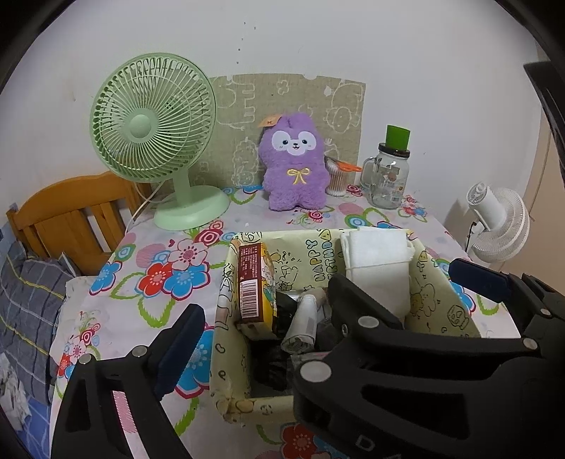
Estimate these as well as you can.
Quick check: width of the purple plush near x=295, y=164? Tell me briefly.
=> I'd put it at 12.6 cm.
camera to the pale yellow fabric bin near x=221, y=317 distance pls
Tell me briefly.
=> The camera is 13.2 cm from the pale yellow fabric bin near x=221, y=317.
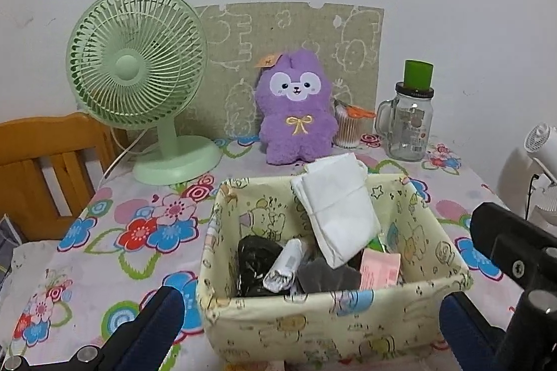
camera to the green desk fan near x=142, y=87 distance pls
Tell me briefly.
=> The camera is 34.8 cm from the green desk fan near x=142, y=87.
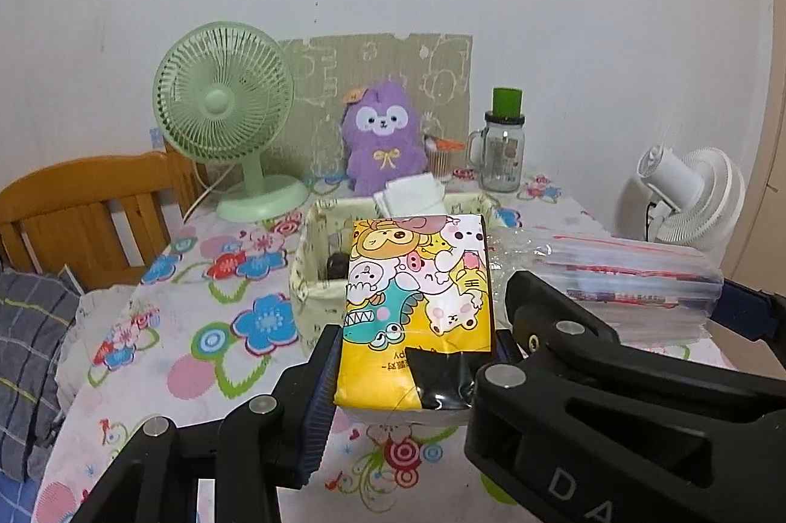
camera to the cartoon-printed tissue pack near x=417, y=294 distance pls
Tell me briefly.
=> The camera is 11.5 cm from the cartoon-printed tissue pack near x=417, y=294.
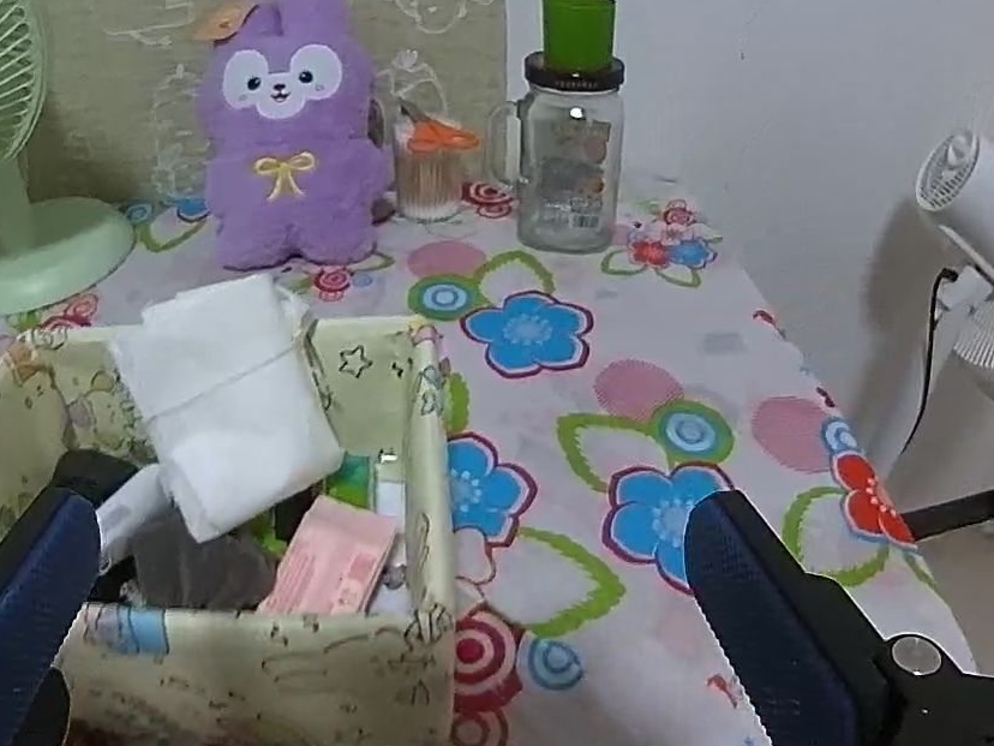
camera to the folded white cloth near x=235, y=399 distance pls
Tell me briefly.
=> The camera is 27.7 cm from the folded white cloth near x=235, y=399.
